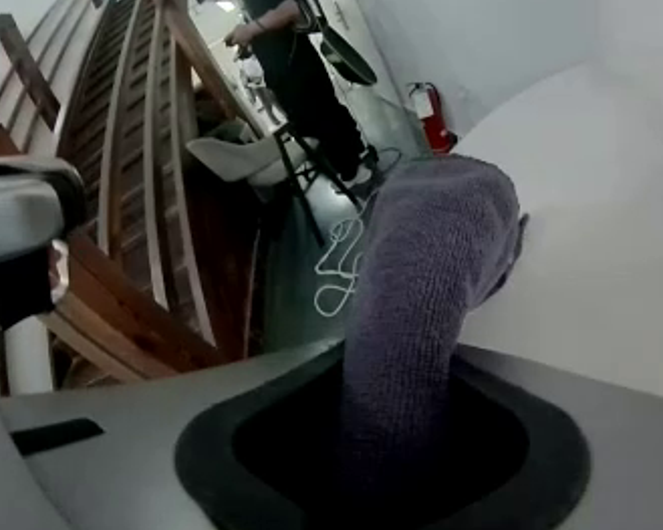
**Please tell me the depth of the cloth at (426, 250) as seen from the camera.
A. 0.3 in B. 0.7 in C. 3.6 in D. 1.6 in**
C

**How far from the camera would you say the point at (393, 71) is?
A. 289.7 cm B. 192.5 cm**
B

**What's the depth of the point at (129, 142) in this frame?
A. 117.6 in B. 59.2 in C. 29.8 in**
B

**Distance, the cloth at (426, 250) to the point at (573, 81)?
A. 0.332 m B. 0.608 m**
A

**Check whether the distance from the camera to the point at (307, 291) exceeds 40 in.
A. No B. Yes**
B

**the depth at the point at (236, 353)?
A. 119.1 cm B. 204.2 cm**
A

